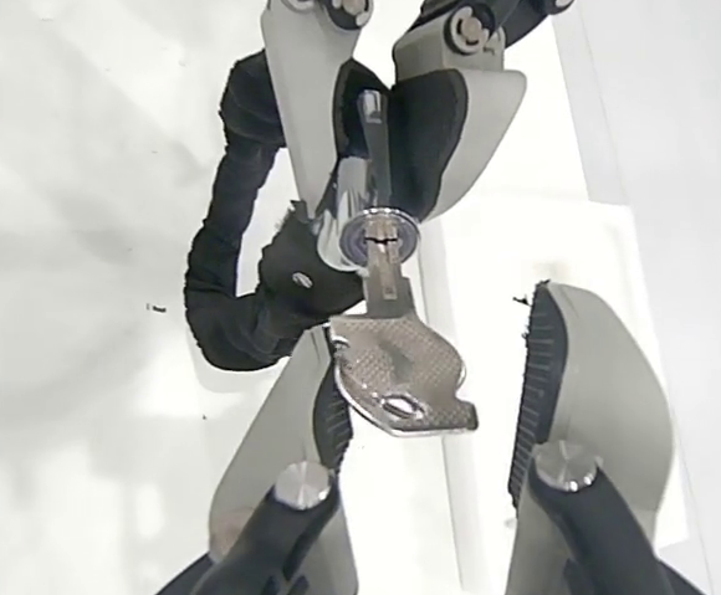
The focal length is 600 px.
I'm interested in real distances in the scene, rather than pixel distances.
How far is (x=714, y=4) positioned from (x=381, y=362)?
2063mm

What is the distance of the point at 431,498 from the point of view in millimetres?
448

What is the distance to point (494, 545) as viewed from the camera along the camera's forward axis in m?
0.41

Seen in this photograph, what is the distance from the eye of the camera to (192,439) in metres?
0.41

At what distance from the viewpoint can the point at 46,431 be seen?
0.39m

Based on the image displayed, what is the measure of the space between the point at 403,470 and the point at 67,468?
218mm

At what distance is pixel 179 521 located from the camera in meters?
0.39

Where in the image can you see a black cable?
[213,276]

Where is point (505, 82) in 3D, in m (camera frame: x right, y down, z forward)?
(0.035, -0.053, 0.145)

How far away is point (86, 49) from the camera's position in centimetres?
44.4

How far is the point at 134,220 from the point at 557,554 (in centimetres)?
40.5

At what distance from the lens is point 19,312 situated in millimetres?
396

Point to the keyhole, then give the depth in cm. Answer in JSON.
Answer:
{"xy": [379, 236], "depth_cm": 14.3}

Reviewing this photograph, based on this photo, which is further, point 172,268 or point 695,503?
point 695,503

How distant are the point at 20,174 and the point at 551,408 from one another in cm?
41.4

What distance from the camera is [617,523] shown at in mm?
75

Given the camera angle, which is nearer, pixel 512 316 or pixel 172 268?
pixel 172 268

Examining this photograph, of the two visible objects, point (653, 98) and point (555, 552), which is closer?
point (555, 552)

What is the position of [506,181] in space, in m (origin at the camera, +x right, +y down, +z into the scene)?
(0.128, -0.105, 0.530)
